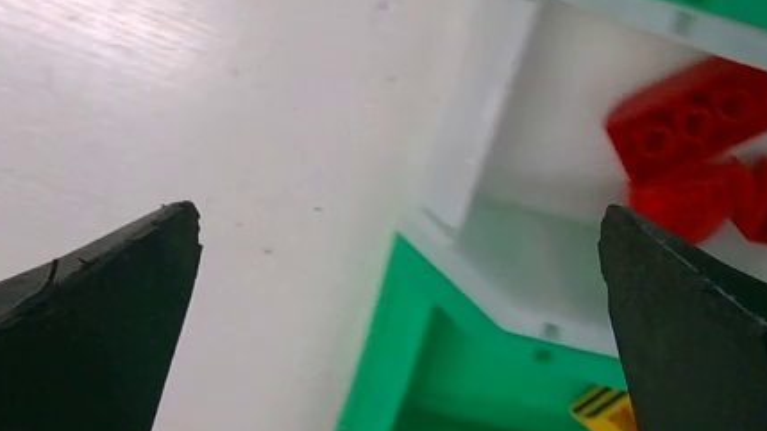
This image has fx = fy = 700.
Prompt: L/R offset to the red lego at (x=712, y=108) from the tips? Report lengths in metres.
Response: Right by 0.114 metres

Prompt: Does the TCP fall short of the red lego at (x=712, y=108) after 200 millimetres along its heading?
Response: No

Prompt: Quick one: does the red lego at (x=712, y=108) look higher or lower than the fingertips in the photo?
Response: Higher

